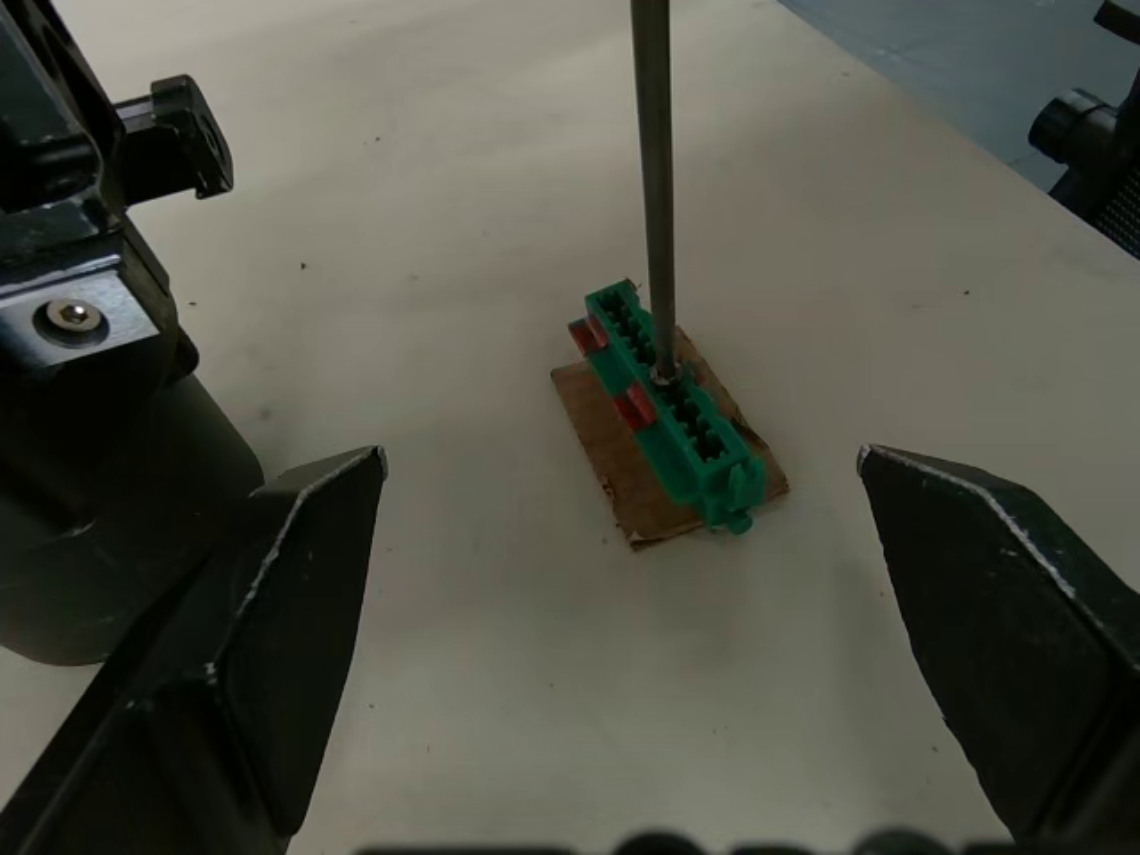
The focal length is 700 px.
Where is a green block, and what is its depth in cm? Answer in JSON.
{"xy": [709, 472], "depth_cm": 10.2}
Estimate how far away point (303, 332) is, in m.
0.158
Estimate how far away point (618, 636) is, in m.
0.106
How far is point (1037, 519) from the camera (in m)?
0.071
